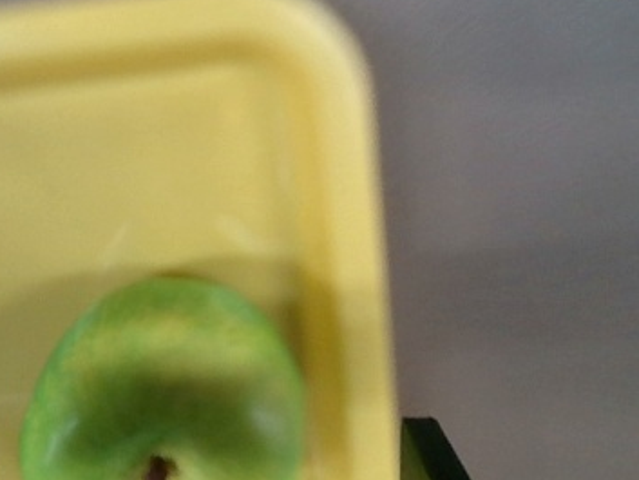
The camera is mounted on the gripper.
Question: How should the TCP move, along its own three axes, to reach the apple @ (162,439), in inches? Use signs: + is left and down and forward.
Answer: (0.4, 0.4, 0.6)

